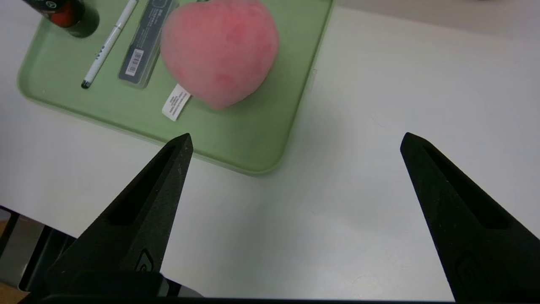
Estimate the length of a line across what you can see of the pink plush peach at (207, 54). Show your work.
Real span: about 11.7 cm
Opposite edges: (162, 54), (276, 54)
Span in the image = 276 - 162 = 114 px
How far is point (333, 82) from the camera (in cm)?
31.6
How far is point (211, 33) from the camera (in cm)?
24.9
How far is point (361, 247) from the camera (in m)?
0.286
